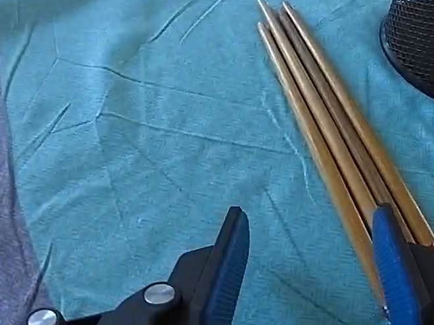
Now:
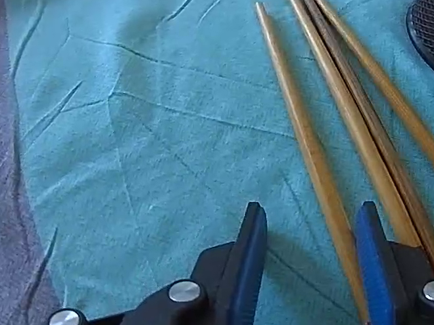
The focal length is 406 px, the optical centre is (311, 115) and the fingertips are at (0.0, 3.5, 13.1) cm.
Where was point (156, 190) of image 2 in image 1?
[143, 204]
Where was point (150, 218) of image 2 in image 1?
[139, 230]
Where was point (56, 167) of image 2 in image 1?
[49, 185]
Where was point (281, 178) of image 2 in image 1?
[260, 189]
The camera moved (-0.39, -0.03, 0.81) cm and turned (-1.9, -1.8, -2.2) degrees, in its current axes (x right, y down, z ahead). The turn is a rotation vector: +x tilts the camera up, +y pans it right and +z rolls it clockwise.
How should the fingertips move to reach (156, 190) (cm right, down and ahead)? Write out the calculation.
Match in image 1: (143, 204)
Lens distortion: too large to triangulate
Estimated depth ~ 12.5 cm
Right of the camera ~ -5.1 cm
Down from the camera ~ 2.5 cm
From the fingertips = (right, down, depth) - fingertips = (-5.1, 2.5, 12.5) - (0.0, 3.5, 13.1) = (-5.1, -1.0, -0.6) cm
Between the fingers? no
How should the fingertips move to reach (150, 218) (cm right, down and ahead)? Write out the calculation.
Match in image 1: (139, 230)
Lens distortion: too large to triangulate
Estimated depth ~ 12.0 cm
Right of the camera ~ -5.2 cm
Down from the camera ~ 3.3 cm
From the fingertips = (right, down, depth) - fingertips = (-5.2, 3.3, 12.0) - (0.0, 3.5, 13.1) = (-5.2, -0.2, -1.1) cm
Between the fingers? no
